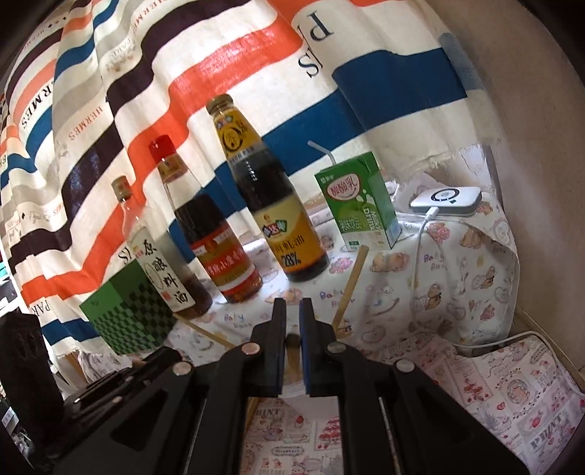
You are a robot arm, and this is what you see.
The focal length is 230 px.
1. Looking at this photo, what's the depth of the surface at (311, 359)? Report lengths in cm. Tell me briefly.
7.6 centimetres, roughly.
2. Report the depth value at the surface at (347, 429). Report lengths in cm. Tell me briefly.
Looks like 4.2 centimetres.
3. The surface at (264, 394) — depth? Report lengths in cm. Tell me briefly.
About 6.6 centimetres.
